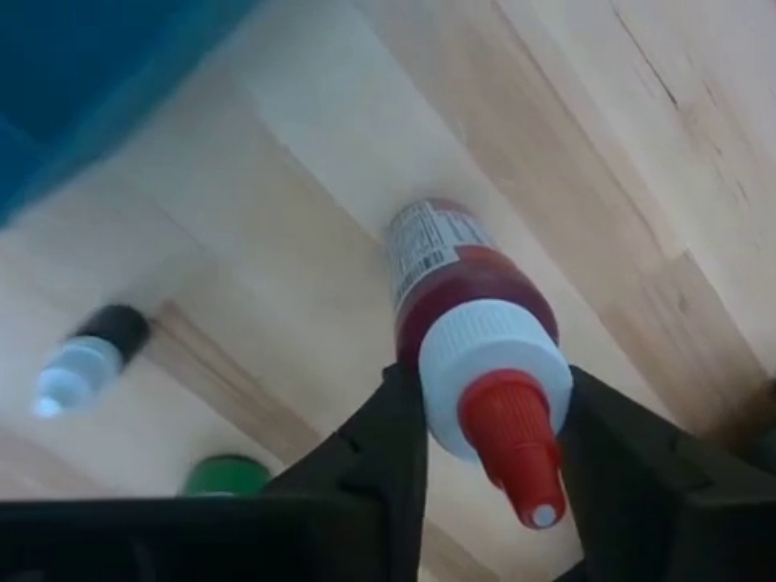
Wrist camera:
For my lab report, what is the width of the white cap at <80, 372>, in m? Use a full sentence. The white cap at <80, 372> is roughly 0.017 m across.
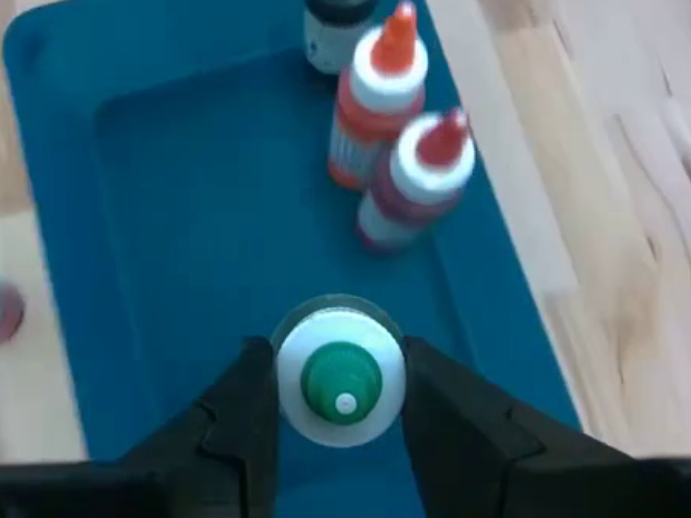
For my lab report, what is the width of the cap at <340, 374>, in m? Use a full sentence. The cap at <340, 374> is roughly 0.015 m across.
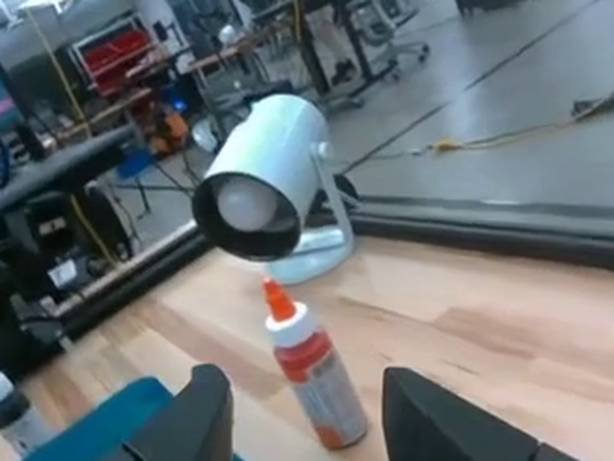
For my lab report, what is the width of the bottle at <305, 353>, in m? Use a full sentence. The bottle at <305, 353> is roughly 0.032 m across.
